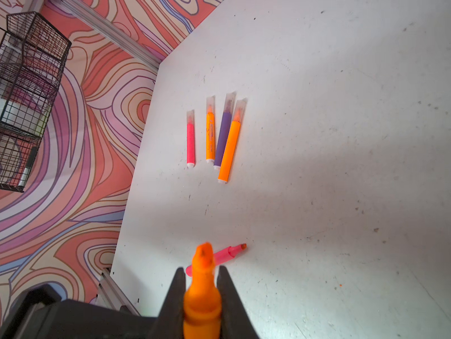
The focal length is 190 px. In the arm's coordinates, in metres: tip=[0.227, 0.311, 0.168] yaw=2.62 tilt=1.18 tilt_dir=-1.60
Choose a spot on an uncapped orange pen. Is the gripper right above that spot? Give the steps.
Uncapped orange pen: at (203, 296)
Where the gripper would land: (317, 274)
Offset right in the picture ≈ 0.021 m (measured parallel to the ground, though from here the point appears left of the landing spot)
Offset up in the picture ≈ -0.005 m
Picture right, in the arm's axes = (cos(yaw), sin(yaw)) = (cos(2.62), sin(2.62)) = (-0.867, 0.498)
Picture up, in the arm's axes = (-sin(yaw), cos(yaw)) = (-0.498, -0.867)
Move = offset right × picture right + offset up × picture up = 0.021 × (-0.867, 0.498) + (-0.005) × (-0.498, -0.867) = (-0.016, 0.015) m
Target = tip + move = (0.227, 0.311) + (-0.016, 0.015) = (0.211, 0.326) m
Distance to move = √((-0.016)² + 0.015²) = 0.022 m
Lined up (within 0.02 m)? 0.022 ≥ 0.02, so no
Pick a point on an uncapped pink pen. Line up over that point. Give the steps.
Uncapped pink pen: at (227, 253)
Where the gripper would land: (317, 274)
Offset right in the picture ≈ -0.101 m
Offset up in the picture ≈ 0.025 m
Picture right, in the arm's axes = (cos(yaw), sin(yaw)) = (cos(2.62), sin(2.62)) = (-0.867, 0.498)
Picture up, in the arm's axes = (-sin(yaw), cos(yaw)) = (-0.498, -0.867)
Move = offset right × picture right + offset up × picture up = -0.101 × (-0.867, 0.498) + 0.025 × (-0.498, -0.867) = (0.075, -0.072) m
Target = tip + move = (0.227, 0.311) + (0.075, -0.072) = (0.302, 0.239) m
Distance to move = √(0.075² + (-0.072)²) = 0.104 m
Lined up already (within 0.02 m)? 0.104 ≥ 0.02, so no
